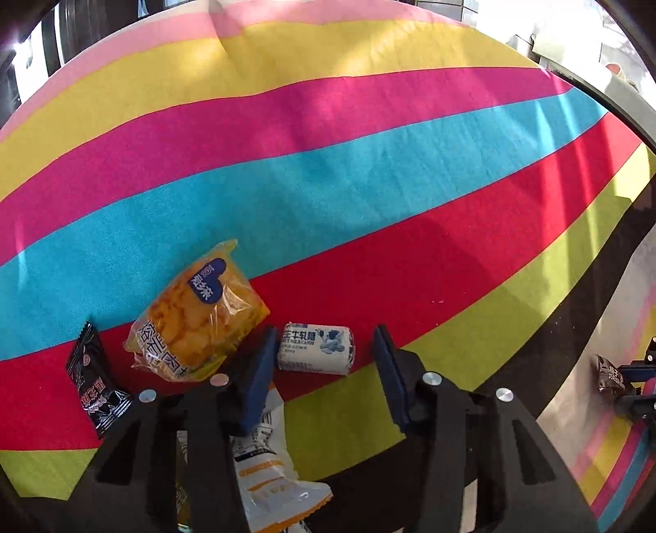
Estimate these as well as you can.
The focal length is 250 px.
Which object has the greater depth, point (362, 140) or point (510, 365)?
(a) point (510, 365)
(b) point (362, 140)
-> (b)
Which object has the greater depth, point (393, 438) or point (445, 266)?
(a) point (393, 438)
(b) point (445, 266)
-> (b)
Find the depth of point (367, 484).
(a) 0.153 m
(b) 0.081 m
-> (b)
